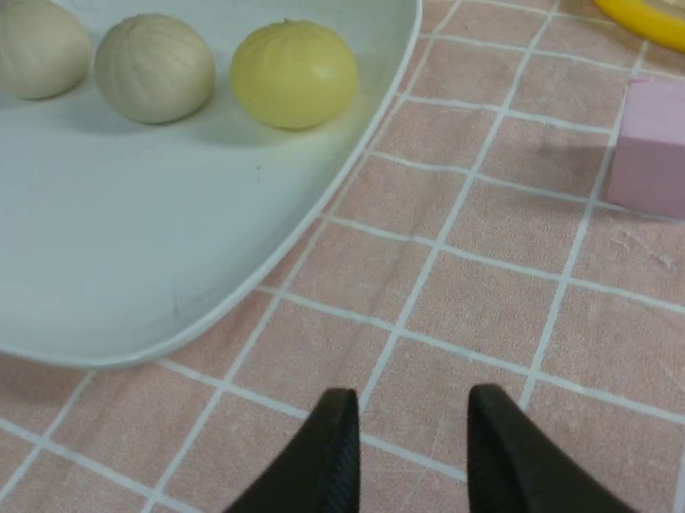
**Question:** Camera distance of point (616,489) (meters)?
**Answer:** about 0.181 meters

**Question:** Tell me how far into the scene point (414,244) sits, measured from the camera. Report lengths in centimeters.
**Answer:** about 25.0 centimeters

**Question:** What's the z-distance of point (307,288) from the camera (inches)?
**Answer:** about 9.7 inches

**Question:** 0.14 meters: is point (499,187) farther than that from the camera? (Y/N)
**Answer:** Y

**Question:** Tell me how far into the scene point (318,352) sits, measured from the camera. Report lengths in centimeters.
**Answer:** about 22.7 centimeters

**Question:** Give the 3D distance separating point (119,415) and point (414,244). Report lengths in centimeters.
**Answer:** about 12.1 centimeters

